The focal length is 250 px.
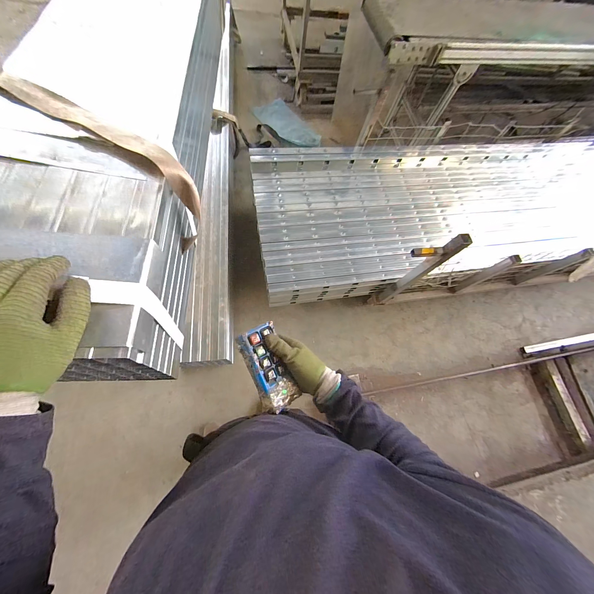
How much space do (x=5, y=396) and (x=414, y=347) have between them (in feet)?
5.701

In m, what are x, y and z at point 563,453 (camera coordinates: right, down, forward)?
(1.709, 1.008, 1.626)

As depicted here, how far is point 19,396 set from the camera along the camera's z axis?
9.92 inches

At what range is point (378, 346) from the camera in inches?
63.58

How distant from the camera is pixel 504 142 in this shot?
1458mm

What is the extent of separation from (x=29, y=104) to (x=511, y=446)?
2.442 metres

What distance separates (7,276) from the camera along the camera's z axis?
270 millimetres

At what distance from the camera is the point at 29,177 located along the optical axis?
36.6cm

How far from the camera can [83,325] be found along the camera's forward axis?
294 millimetres

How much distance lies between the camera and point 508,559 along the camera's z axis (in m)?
0.157

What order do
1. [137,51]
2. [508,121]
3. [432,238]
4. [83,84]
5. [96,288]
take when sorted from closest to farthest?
[96,288] → [83,84] → [137,51] → [432,238] → [508,121]

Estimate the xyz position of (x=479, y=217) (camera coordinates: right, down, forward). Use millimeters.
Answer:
(1038, -451, 1443)

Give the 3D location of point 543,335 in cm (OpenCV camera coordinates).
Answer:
(181.2, 28.4, 186.0)

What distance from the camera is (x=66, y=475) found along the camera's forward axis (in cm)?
117.7

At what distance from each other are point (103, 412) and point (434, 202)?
208.6cm

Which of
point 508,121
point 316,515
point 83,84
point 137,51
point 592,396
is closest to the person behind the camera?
point 316,515

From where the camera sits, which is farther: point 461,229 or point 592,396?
point 592,396

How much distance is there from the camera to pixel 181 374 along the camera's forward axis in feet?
4.515

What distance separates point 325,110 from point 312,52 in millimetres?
375

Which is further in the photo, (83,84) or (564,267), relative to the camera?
(564,267)

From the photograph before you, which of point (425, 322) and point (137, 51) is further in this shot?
point (425, 322)

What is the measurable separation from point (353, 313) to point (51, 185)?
148.1 centimetres

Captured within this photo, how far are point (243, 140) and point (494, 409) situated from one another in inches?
94.93
